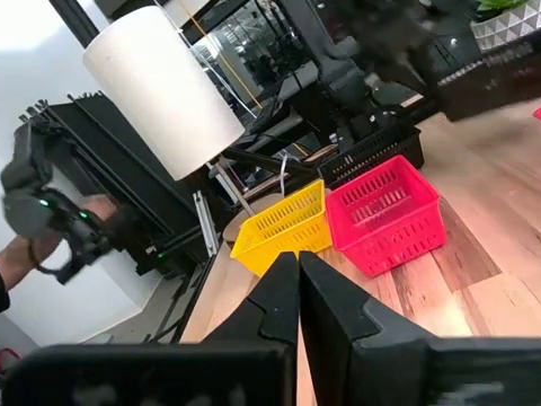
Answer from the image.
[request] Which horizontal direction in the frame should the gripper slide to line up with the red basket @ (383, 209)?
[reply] right
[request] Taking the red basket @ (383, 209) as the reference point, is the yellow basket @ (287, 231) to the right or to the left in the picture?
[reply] left
